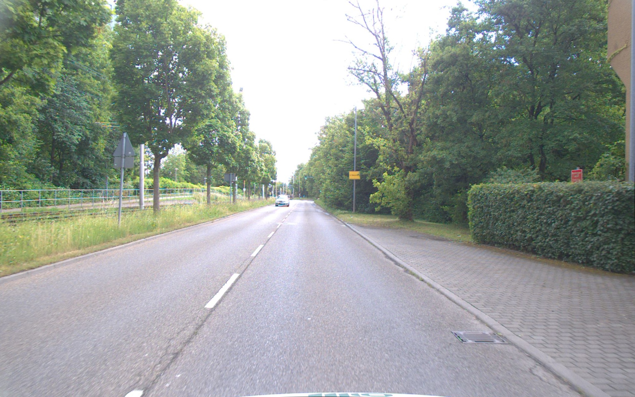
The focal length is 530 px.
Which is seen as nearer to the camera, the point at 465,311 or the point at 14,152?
the point at 465,311

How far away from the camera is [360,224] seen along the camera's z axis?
28.4 meters

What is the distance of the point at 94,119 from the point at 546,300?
43.0 m

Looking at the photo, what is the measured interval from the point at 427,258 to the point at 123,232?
9108 mm

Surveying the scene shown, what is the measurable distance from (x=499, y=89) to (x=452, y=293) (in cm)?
1517

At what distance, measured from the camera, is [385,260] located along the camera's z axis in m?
13.4

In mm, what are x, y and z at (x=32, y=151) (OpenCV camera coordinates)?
(-19526, -2841, 35996)

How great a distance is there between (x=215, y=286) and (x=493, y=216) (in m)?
10.1

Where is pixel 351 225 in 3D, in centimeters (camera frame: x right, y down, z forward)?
(144, 146, 2675)

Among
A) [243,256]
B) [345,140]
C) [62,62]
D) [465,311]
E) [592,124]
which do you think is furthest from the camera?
[345,140]

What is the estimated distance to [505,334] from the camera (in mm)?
6117

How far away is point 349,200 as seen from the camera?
43.4 m

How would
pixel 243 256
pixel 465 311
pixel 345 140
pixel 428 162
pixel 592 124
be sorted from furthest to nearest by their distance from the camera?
1. pixel 345 140
2. pixel 428 162
3. pixel 592 124
4. pixel 243 256
5. pixel 465 311

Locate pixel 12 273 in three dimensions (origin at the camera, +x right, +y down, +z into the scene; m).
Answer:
(-5.33, 1.29, 9.18)

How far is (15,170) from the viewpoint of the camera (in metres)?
37.7

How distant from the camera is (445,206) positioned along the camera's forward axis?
30000 millimetres

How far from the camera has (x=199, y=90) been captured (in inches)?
833

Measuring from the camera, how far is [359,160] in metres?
43.2

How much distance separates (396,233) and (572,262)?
1021 centimetres

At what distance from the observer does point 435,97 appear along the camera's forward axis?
2598 cm

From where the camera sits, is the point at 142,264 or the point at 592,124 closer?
the point at 142,264

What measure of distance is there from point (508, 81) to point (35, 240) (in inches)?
689
